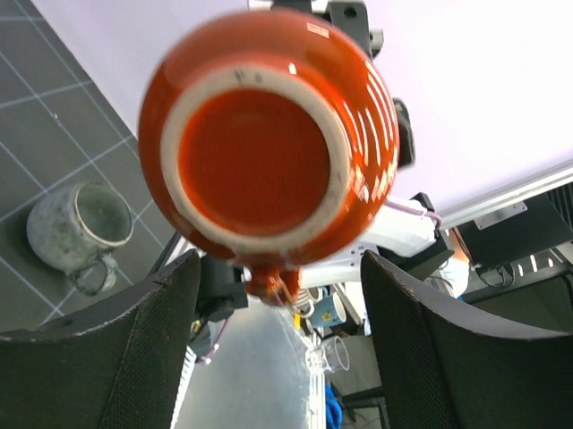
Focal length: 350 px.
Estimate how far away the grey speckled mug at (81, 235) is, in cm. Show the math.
True span: about 10.5 cm
Edge pixels: (56, 267), (116, 193)
Span in pixels = sqrt((116 - 56)^2 + (267 - 193)^2) = 95 px
Distance from the camera = focal length * true span / span in pixels = 350 * 10.5 / 95 = 38.7 cm
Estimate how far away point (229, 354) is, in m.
0.633
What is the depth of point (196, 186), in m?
0.100
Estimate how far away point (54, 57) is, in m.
0.543
